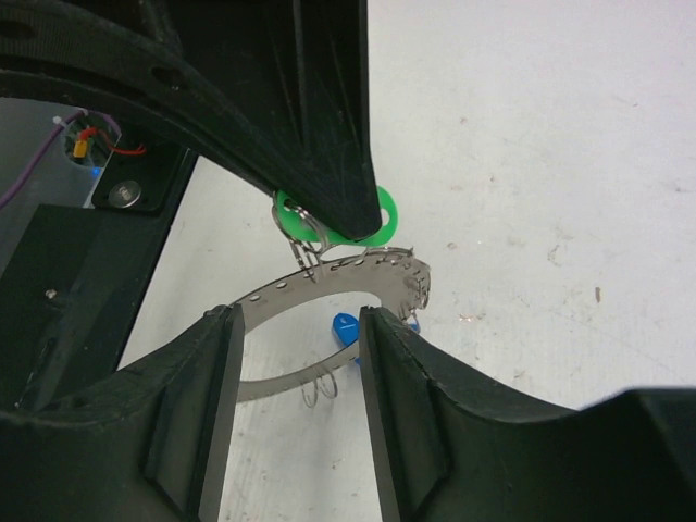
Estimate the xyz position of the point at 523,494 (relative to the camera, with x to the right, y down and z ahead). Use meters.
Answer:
(0.018, 0.023, 0.049)

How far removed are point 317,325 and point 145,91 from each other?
0.846 ft

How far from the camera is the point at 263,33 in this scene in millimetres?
131

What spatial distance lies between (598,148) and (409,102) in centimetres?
17.2

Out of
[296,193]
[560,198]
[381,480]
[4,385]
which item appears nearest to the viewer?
[381,480]

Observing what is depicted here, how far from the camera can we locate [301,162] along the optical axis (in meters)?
0.14

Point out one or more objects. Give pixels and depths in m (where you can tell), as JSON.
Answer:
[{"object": "green tag", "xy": [386, 202], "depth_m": 0.167}, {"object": "keyring", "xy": [363, 265]}]

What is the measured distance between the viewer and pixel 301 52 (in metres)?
0.13

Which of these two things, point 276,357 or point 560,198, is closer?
point 276,357

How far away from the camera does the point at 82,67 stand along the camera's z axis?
108 mm

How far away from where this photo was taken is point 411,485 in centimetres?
8.1

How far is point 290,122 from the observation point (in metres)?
0.14

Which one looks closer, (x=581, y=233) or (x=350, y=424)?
(x=350, y=424)

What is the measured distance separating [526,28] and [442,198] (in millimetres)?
240

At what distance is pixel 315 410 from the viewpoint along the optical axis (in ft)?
1.07

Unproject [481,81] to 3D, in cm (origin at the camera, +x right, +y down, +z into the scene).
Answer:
(13.0, -17.7, 47.3)

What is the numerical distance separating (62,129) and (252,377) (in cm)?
34.4

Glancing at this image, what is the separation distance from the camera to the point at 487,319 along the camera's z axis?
35.5 centimetres
